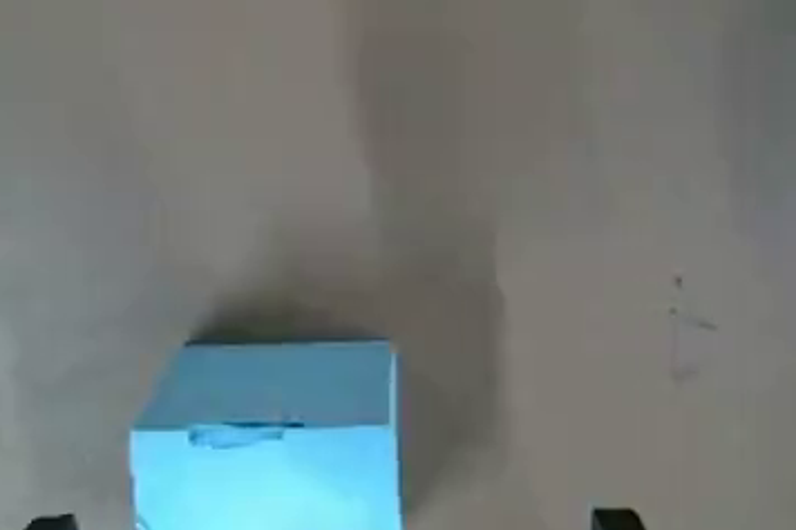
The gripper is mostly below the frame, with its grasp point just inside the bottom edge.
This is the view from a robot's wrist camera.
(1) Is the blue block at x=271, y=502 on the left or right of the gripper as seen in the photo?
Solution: left
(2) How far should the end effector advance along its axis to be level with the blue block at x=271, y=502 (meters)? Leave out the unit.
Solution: 0.018
